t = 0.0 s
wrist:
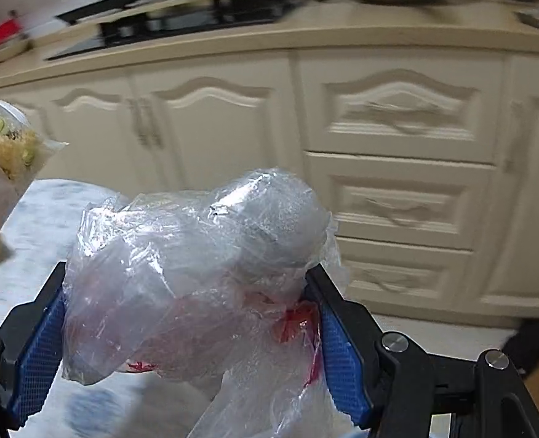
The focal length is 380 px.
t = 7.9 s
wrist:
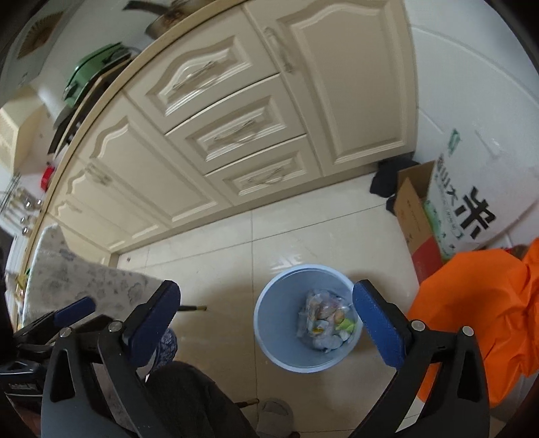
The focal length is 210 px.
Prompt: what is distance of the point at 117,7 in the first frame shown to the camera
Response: 32.2 inches

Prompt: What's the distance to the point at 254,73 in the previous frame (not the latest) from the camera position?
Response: 26.9 inches

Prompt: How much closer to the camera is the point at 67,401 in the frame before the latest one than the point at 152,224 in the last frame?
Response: 30.8 inches

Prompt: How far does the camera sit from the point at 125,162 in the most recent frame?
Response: 24.7 inches

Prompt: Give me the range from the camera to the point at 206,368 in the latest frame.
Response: 26.0 inches

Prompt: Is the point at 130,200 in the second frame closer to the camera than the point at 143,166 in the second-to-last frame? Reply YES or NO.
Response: YES

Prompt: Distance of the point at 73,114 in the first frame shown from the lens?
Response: 36.5 inches

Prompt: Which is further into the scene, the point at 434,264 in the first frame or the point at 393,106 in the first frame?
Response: the point at 434,264 in the first frame

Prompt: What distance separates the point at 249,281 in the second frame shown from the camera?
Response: 31.1 inches

